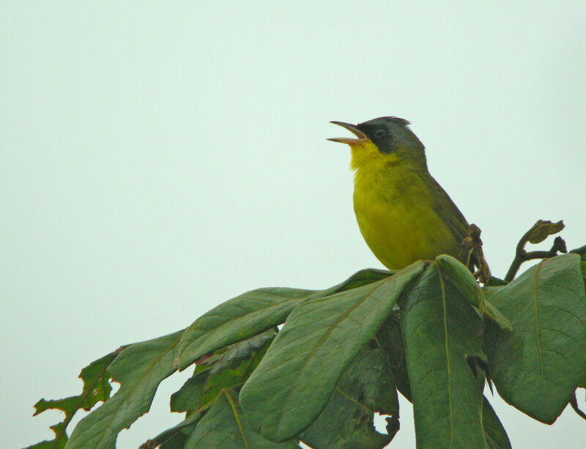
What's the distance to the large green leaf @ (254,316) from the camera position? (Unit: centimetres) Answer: 34
